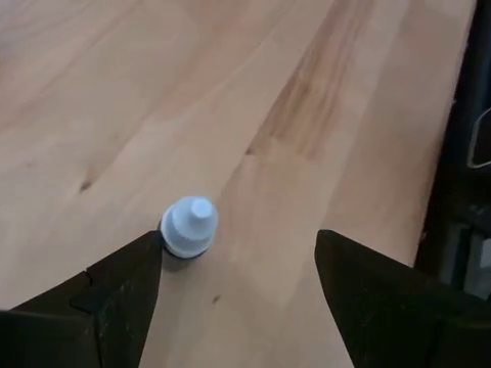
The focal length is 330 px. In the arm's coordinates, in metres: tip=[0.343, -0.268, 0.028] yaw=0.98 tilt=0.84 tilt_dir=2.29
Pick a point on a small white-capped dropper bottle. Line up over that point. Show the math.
Small white-capped dropper bottle: pixel (189, 225)
Spot straight below the gripper: (205, 263)
Offset right in the picture ~ -0.014 m
Offset up in the picture ~ 0.004 m
Picture right, in the arm's axes = (cos(yaw), sin(yaw)) = (cos(0.98), sin(0.98)) = (0.557, 0.830)
Picture up, in the arm's axes = (-sin(yaw), cos(yaw)) = (-0.830, 0.557)
Move = offset right * picture right + offset up * picture up = -0.014 * (0.557, 0.830) + 0.004 * (-0.830, 0.557) = (-0.011, -0.009) m
Goal = tip + move = (0.343, -0.268) + (-0.011, -0.009) = (0.332, -0.277) m
Distance to move = sqrt((-0.011)**2 + (-0.009)**2) = 0.014 m
Lined up to begin with (within 0.02 m)? 0.014 < 0.02, so yes
